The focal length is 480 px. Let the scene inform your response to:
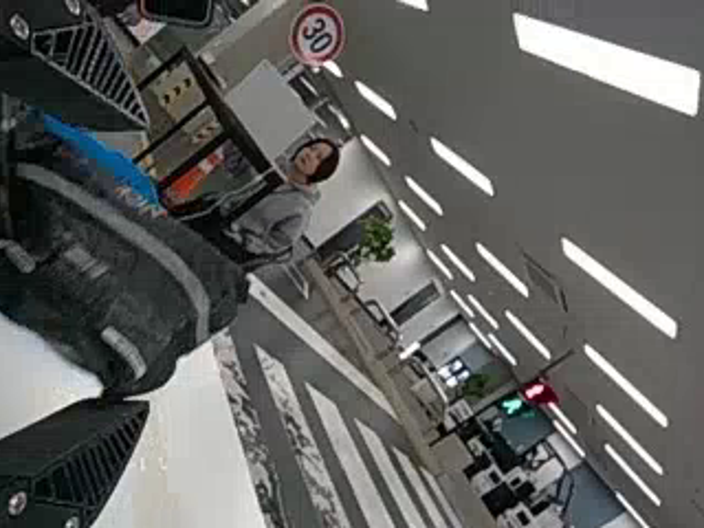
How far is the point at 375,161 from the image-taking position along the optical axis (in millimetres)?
8219

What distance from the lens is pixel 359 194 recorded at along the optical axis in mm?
8099

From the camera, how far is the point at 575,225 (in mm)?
4491

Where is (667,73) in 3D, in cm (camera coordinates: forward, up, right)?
(240.9, 93.3, 154.0)

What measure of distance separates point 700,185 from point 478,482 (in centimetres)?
613.1

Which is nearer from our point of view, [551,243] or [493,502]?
[551,243]

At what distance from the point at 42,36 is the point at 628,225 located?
4.179 metres

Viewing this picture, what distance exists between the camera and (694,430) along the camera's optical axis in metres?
5.099

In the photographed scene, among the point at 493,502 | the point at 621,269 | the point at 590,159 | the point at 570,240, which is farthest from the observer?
the point at 493,502

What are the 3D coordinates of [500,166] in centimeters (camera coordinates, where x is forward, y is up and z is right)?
(510.8, 103.1, 155.0)

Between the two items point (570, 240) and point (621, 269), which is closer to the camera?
point (621, 269)

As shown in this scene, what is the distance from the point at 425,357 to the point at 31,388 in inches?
311.34

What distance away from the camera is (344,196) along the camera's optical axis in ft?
26.341

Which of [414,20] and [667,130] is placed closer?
[667,130]

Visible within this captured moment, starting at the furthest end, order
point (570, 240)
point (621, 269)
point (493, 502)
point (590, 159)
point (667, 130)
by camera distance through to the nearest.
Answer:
point (493, 502) → point (570, 240) → point (621, 269) → point (590, 159) → point (667, 130)

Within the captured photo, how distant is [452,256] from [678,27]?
571.9cm

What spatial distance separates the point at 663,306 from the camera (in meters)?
4.026

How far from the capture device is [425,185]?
26.501 ft

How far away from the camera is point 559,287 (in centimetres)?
581.6

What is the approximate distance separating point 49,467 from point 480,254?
7.662m

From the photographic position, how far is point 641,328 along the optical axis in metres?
4.653

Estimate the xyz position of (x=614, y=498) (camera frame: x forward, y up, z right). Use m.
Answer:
(8.177, -3.908, 4.361)

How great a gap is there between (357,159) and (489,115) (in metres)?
3.729
